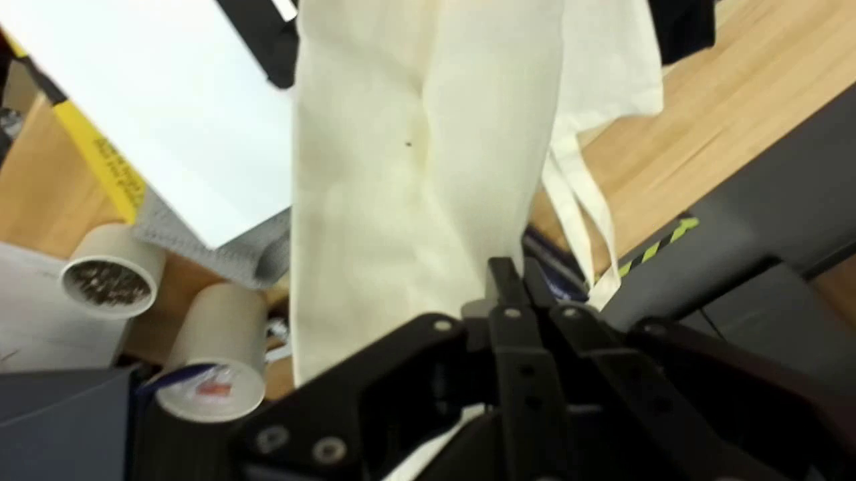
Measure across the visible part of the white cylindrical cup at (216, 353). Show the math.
Real size ≈ 8.8 cm
Endpoints: (176, 341), (264, 369)
Size in pixels = √((264 - 176)² + (369 - 341)²) = 92 px
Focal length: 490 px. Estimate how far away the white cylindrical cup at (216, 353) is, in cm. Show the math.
Distance = focal length × real size / size in pixels = 490 × 8.8 / 92 = 46.9 cm
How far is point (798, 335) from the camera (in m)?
1.91
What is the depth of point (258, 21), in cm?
34.5
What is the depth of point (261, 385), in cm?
48.7
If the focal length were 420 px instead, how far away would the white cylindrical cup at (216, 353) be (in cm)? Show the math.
Distance = focal length × real size / size in pixels = 420 × 8.8 / 92 = 40.2 cm
